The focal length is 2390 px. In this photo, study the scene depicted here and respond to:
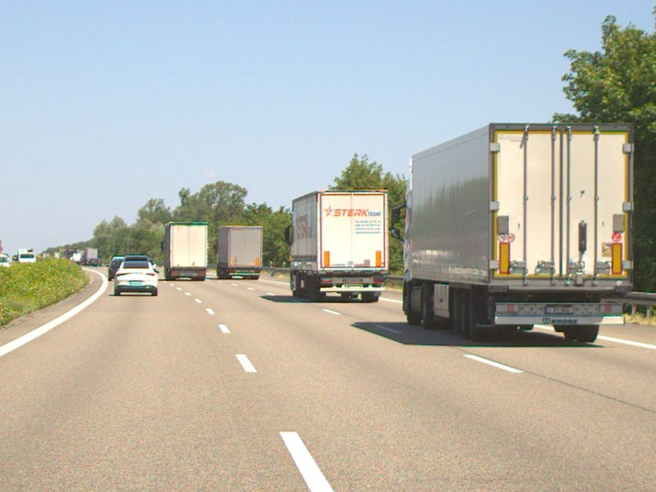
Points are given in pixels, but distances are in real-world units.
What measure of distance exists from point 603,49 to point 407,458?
190ft

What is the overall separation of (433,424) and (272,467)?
476cm

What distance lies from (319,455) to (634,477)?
2.79m

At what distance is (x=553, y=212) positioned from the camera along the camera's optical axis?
137ft

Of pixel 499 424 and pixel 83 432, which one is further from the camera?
pixel 499 424

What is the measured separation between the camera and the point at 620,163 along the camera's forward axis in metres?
41.9

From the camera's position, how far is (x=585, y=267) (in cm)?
4168

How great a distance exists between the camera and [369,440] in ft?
65.2

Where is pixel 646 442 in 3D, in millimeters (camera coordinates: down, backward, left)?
(1637, -20121, -2680)

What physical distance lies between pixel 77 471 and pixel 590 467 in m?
3.76

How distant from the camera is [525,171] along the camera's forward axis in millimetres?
41900

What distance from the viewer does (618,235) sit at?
41.8 meters

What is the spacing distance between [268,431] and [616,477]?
4.63 m

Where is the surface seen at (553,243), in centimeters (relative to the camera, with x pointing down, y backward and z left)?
(-4, -4184, -394)

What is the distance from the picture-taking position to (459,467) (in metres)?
17.5

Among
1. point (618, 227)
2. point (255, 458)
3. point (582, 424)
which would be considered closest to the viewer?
point (255, 458)

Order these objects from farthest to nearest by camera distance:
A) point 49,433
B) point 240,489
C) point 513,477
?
1. point 49,433
2. point 513,477
3. point 240,489

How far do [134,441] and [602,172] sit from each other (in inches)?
918

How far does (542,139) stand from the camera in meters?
41.8

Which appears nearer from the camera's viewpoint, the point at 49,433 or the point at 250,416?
the point at 49,433

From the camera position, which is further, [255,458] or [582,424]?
[582,424]

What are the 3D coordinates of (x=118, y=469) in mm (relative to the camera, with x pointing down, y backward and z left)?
(1596, -17128, 1509)

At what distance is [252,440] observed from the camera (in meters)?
19.8
